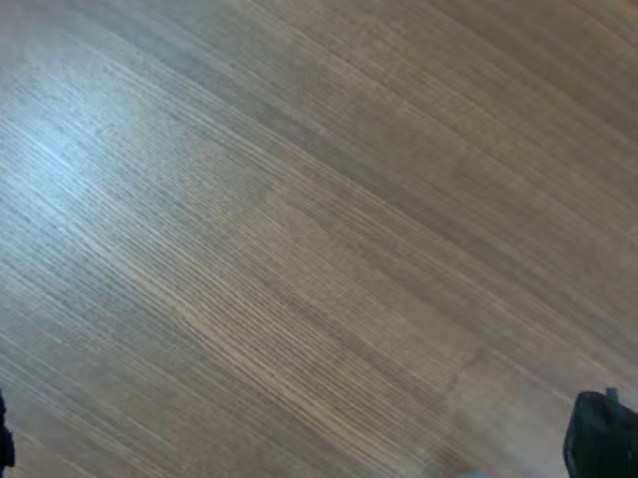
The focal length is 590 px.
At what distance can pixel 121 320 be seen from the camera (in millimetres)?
340

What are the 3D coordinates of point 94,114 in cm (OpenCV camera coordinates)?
(-14.2, -7.9, 35.8)

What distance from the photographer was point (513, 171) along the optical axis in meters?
0.406

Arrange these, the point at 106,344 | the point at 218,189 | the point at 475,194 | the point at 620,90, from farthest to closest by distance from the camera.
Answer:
the point at 620,90 → the point at 475,194 → the point at 218,189 → the point at 106,344

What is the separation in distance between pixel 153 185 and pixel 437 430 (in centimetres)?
23.0

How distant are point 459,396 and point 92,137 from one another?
27.9cm

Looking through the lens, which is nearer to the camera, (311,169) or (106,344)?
(106,344)

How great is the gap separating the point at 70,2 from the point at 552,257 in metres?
0.362

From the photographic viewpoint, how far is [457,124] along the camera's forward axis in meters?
0.404

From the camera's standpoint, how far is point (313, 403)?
352mm

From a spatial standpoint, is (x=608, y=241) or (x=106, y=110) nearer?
(x=106, y=110)

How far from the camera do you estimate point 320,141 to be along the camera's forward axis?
383 mm

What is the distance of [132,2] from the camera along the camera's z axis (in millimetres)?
375

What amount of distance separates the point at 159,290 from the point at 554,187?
27.4 centimetres

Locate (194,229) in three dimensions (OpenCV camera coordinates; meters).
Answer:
(-0.077, -0.006, 0.357)

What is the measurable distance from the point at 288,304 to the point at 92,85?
18.6 cm

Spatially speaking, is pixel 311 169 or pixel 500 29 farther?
pixel 500 29

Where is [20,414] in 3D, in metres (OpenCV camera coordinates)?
(-0.167, 0.098, 0.321)

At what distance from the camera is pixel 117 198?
0.351m

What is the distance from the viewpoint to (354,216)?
0.379 m

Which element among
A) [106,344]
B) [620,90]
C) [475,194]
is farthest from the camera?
[620,90]

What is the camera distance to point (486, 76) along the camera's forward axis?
1.361 ft

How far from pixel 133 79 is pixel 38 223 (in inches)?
4.27
